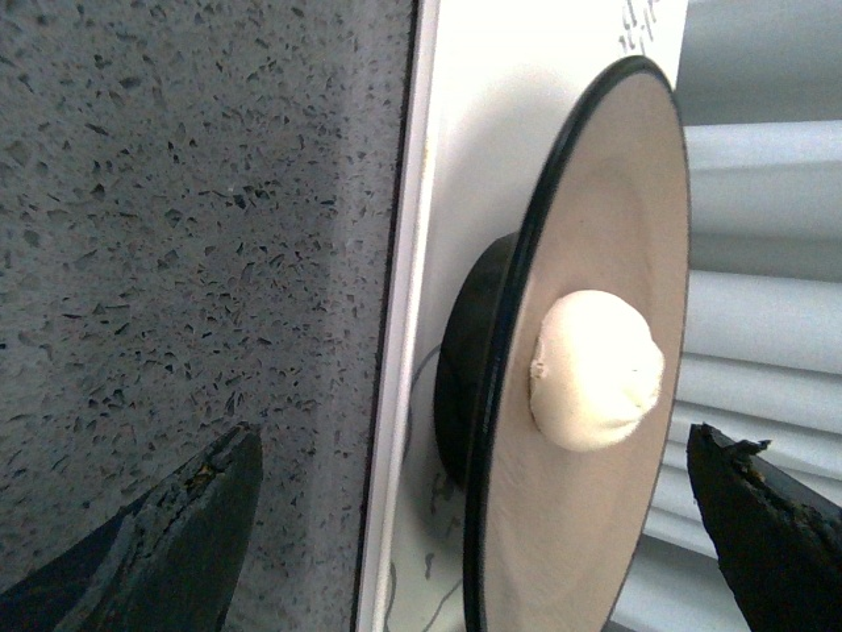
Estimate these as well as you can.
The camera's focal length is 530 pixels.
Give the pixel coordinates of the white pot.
No white pot in view, so I can't say.

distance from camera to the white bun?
Approximately 6.5 inches.

